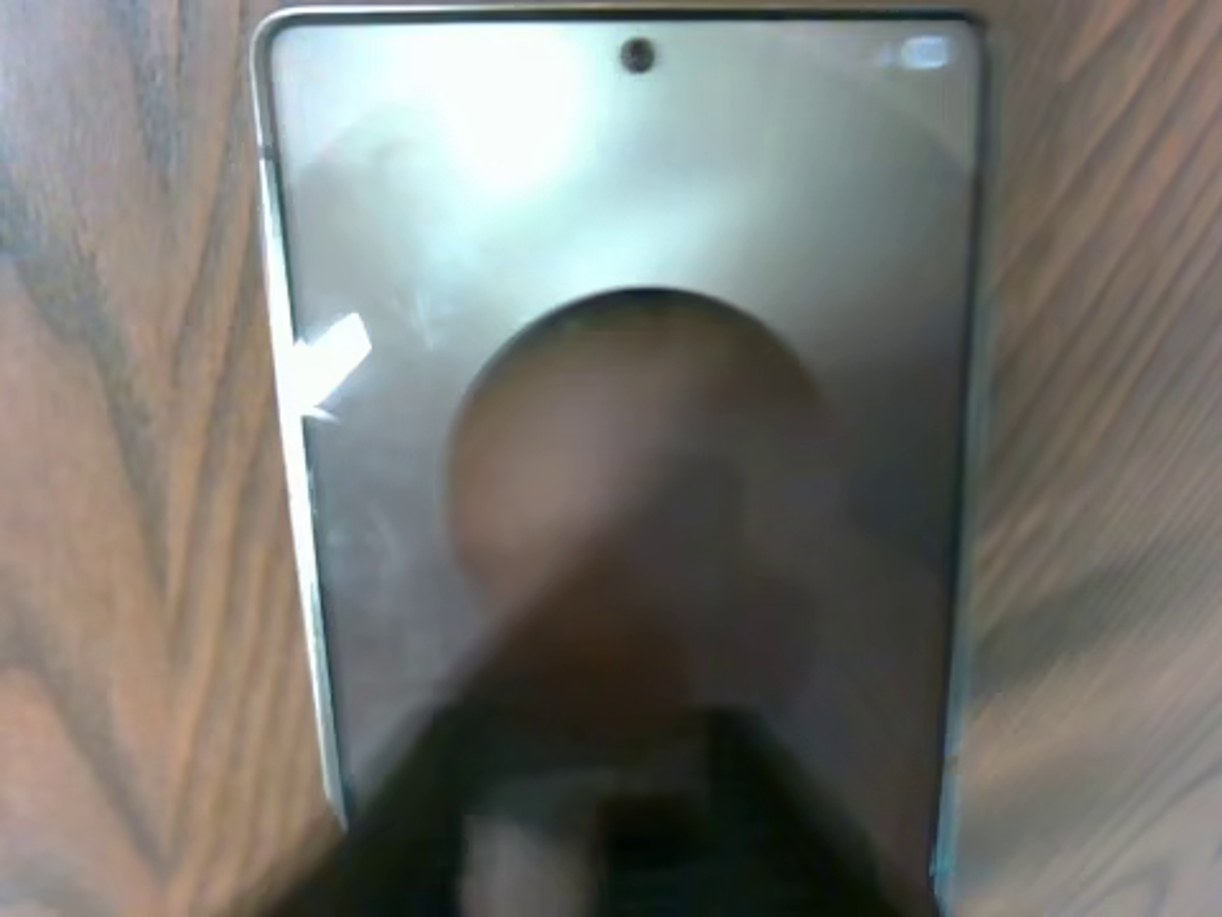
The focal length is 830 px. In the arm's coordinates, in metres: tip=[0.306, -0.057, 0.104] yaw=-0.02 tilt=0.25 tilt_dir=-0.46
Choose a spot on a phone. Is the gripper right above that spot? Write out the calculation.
Phone: at (548, 166)
Spot straight below the gripper: (490, 348)
Error right in the image ≈ 0.015 m
Error up in the image ≈ 0.039 m
Image right, in the arm's axes = (cos(yaw), sin(yaw)) = (cos(-0.02), sin(-0.02)) = (1.000, -0.020)
Image up, in the arm's axes = (-sin(yaw), cos(yaw)) = (0.020, 1.000)
Move = error right · image right + error up · image up = 0.015 · (1.000, -0.020) + 0.039 · (0.020, 1.000) = (0.016, 0.039) m
New position = tip + move = (0.306, -0.057) + (0.016, 0.039) = (0.322, -0.018) m
Length of the move = √(0.016² + 0.039²) = 0.042 m
Lined up (within 0.02 m)? 0.042 ≥ 0.02, so no
